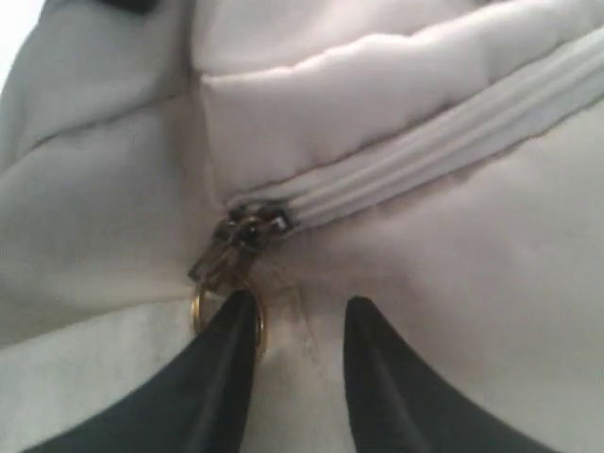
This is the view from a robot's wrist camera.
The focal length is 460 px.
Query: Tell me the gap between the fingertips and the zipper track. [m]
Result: ~0.074 metres
